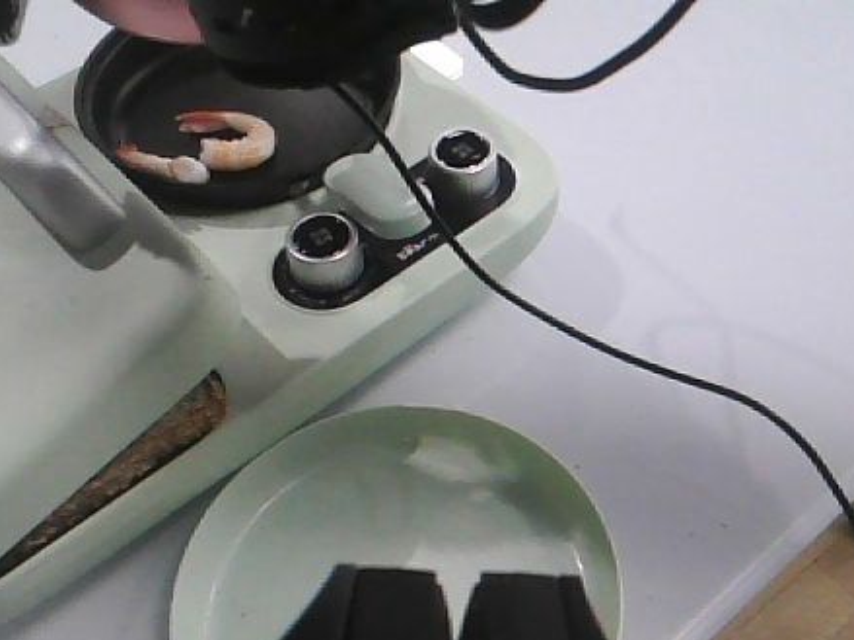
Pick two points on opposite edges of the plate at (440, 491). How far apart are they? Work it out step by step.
Actual span ≈ 17.8 cm
Edge pixels: (178, 580), (596, 508)
Span in the image = √((596 − 178)² + (580 − 508)²) = 424 px
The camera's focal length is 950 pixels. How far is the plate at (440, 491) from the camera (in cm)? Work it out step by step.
Depth = focal length × actual span / span in the image = 950 × 17.8 / 424 = 39.9 cm
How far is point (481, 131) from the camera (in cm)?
48.7
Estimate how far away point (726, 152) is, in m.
0.555
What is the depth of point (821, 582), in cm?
125.8
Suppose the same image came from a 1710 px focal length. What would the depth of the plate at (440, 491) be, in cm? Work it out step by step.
Depth = focal length × actual span / span in the image = 1710 × 17.8 / 424 = 71.8 cm
